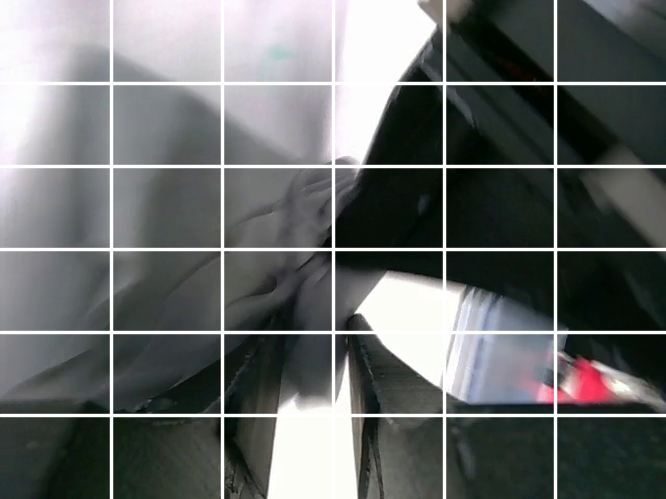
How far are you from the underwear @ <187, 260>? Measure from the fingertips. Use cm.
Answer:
5.1
